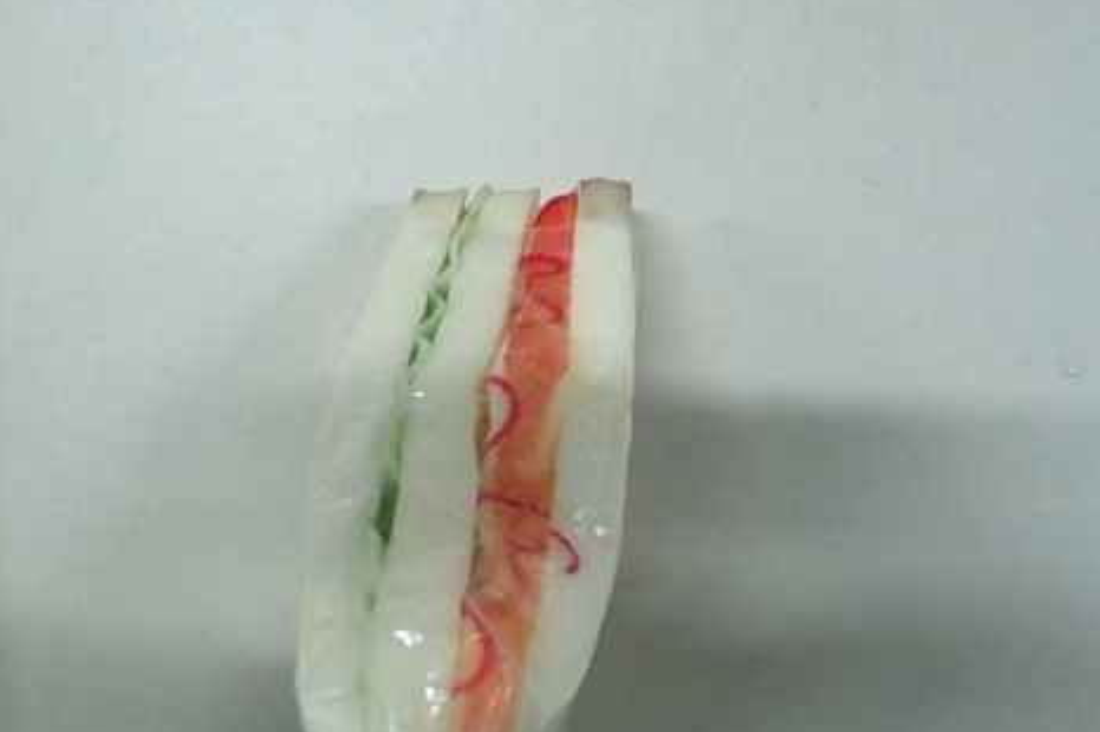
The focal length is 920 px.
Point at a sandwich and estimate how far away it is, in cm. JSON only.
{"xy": [468, 515], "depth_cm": 13.8}
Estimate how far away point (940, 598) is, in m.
0.225
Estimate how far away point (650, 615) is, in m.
0.228
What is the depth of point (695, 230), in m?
0.208
